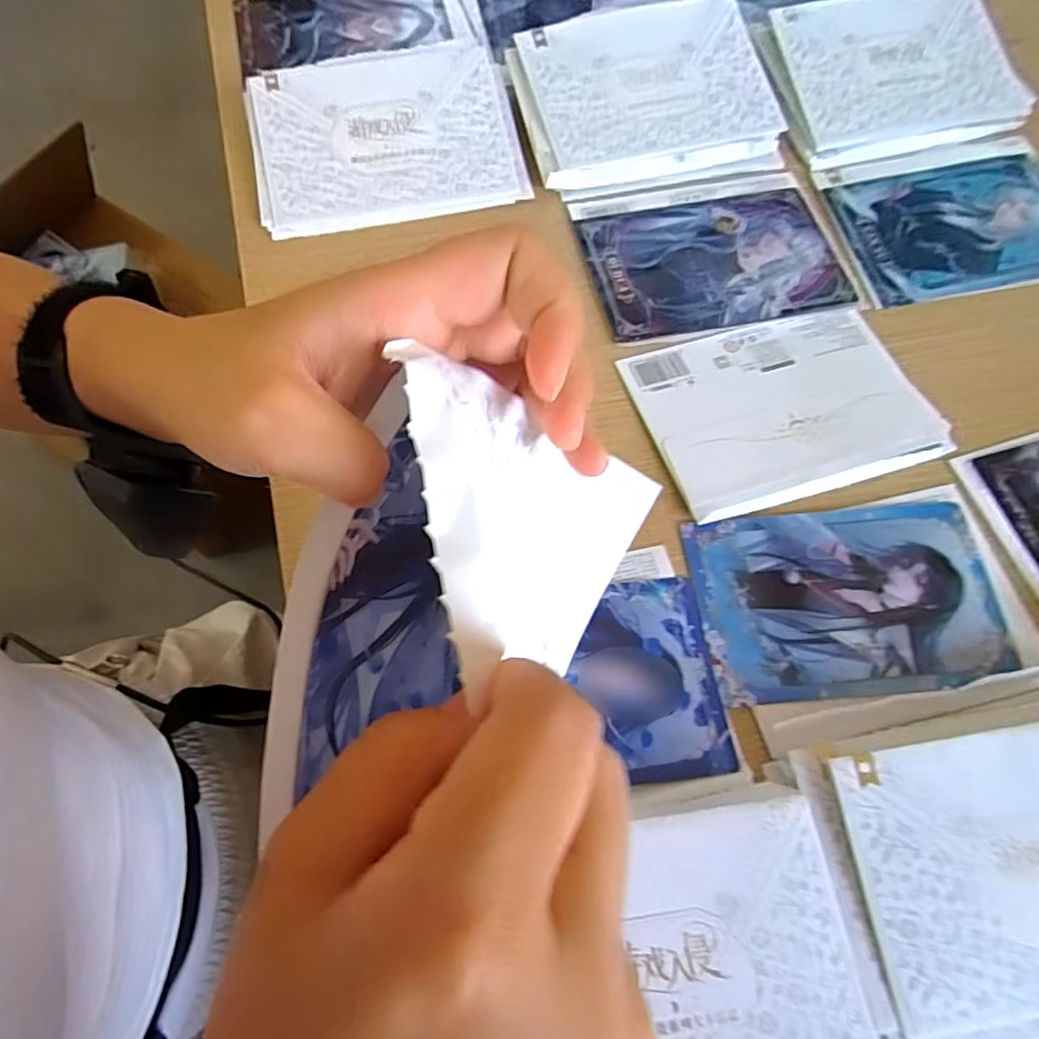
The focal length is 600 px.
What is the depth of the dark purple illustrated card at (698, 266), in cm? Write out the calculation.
Edge pixels: (593, 284), (830, 243)
Actual size ≈ 16.7 cm
Apparent size = √((830 − 593)² + (284 − 243)²) = 241 px
Depth = focal length × actual size ÷ apparent size = 600 × 16.7 ÷ 241 = 41.6 cm
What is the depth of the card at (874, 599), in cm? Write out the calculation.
Edge pixels: (702, 619), (994, 586)
Actual size ≈ 16.9 cm
Apparent size = √((994 − 702)² + (619 − 586)²) = 294 px
Depth = focal length × actual size ÷ apparent size = 600 × 16.9 ÷ 294 = 34.5 cm
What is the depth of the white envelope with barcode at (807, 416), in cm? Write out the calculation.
Edge pixels: (657, 453), (913, 384)
Actual size ≈ 16.8 cm
Apparent size = √((913 − 657)² + (453 − 384)²) = 265 px
Depth = focal length × actual size ÷ apparent size = 600 × 16.8 ÷ 265 = 38.0 cm
